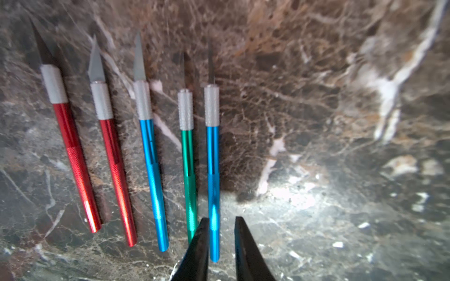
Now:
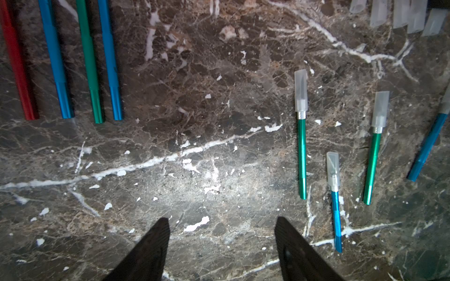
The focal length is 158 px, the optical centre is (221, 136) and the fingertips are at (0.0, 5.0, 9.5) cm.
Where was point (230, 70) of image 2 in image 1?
[387, 217]
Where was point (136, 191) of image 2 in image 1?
out of view
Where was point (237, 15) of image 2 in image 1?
[430, 139]
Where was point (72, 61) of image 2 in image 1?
[170, 191]
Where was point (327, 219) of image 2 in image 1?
out of view
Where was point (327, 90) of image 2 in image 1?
out of view
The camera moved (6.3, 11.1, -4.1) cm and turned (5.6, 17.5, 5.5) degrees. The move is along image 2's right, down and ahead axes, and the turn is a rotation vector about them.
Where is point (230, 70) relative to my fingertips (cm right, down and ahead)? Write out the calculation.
Match in image 1: (387, 217)
Lens distortion: small
Without the rotation = (387, 217) rotated by (-5.6, -17.5, -5.5) degrees = (319, 205)
Parallax in y = 205 - 70 = 135 px
Pixels from centre = 205 - 136 = 69 px
Depth = (focal length * move down - pixels from centre * move ahead) / parallax = (158 * 11.1 - 69 * (-4.1)) / 135 = (1753.8 - (-282.9)) / 135 = 2036.7 / 135 = 15.1 cm
Right of the camera ~ 0.9 cm
Down from the camera ~ -5.9 cm
From the fingertips = (right, down, depth) - fingertips = (0.9, -5.9, 15.1) - (0.0, 5.0, 9.5) = (0.9, -10.9, 5.6) cm
Between the fingers? no
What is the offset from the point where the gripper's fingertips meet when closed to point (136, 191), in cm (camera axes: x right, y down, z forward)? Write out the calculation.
Match in image 1: out of view, so can't triangulate
Estimated depth ~ 16.3 cm
Right of the camera ~ -8.7 cm
Down from the camera ~ 5.3 cm
From the fingertips = (right, down, depth) - fingertips = (-8.7, 5.3, 16.3) - (0.0, 5.0, 9.5) = (-8.7, 0.3, 6.8) cm
Between the fingers? no
